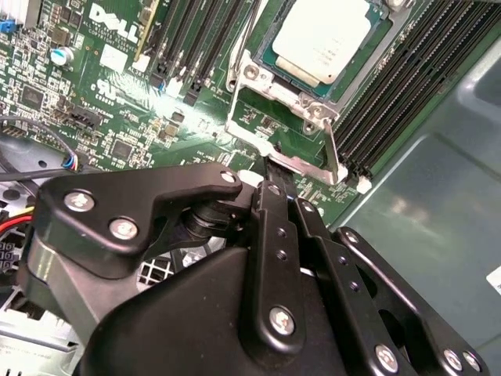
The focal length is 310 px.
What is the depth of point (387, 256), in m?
0.185
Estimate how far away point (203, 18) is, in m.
0.164
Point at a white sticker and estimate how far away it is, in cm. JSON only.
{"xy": [113, 59], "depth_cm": 17.5}
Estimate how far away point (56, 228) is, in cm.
6.4
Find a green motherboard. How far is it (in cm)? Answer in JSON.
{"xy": [113, 99], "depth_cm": 18.7}
